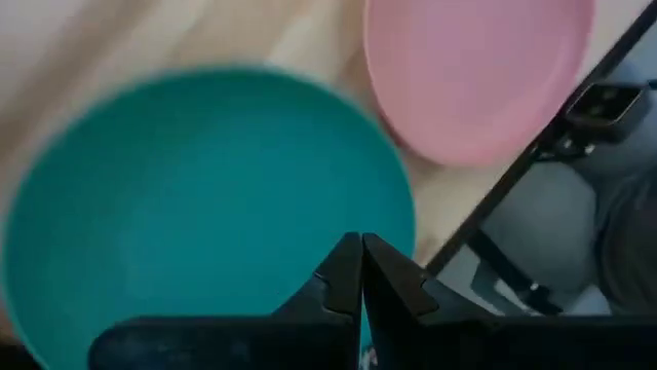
1. In a per-half count of items, which half's total, right or left, does the teal plate near <192, 198> add to?
left
2. To centre the teal plate near <192, 198> in a zoomed-in view, which direction should the view window pan, right or left?
left
3. With x increasing rightward, is the step dx from the image centre to the pink plate near <475, 60> positive?
yes
